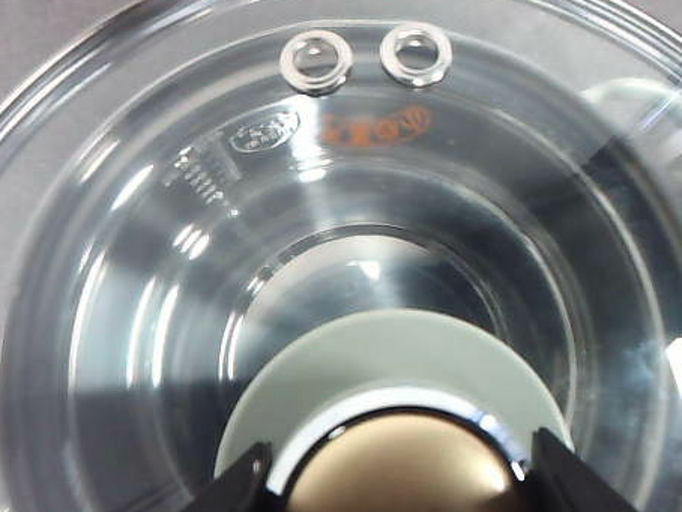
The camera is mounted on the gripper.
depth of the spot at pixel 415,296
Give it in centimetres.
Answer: About 33.9 cm.
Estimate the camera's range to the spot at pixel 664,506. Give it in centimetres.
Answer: About 22.3 cm.
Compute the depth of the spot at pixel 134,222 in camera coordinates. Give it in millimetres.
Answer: About 230 mm.
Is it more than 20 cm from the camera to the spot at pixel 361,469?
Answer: No.
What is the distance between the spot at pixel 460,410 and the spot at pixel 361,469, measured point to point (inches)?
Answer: About 0.7 in.
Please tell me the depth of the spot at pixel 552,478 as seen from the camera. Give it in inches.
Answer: About 4.0 in.
